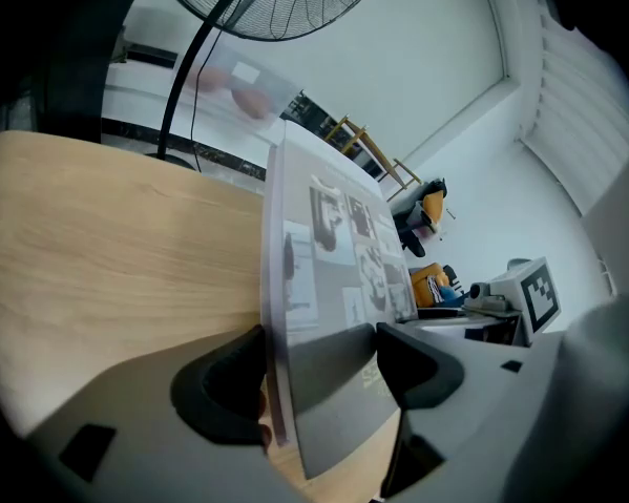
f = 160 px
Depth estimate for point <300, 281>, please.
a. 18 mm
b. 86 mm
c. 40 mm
b.
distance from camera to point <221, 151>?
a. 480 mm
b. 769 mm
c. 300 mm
b.
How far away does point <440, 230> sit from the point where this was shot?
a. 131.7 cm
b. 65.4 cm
a.
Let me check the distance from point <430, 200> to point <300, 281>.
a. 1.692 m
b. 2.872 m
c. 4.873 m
a.
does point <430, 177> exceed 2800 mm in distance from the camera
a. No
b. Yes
a.
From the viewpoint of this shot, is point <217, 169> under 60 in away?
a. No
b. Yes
b.
